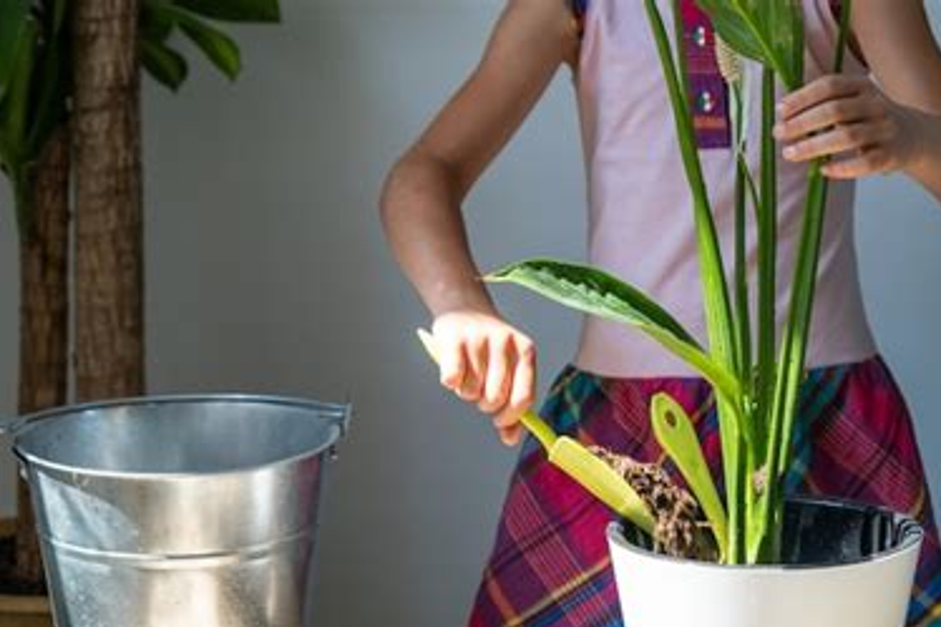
> What is the distance between the plant stem @ (763, 300) and the tree trunk @ (41, 318), measured point to point?
99 centimetres
> Give me the range from the camera to the tree trunk @ (41, 318).
250 centimetres
> So which is further, pixel (562, 61) or the small garden trowel?
Pixel (562, 61)
> Which is closer to where the photo was taken from, pixel (300, 200) or the plant stem @ (763, 300)?
The plant stem @ (763, 300)
> Distance, the small garden trowel @ (577, 462) to the galvanized metal bucket @ (179, 562)?
29 centimetres
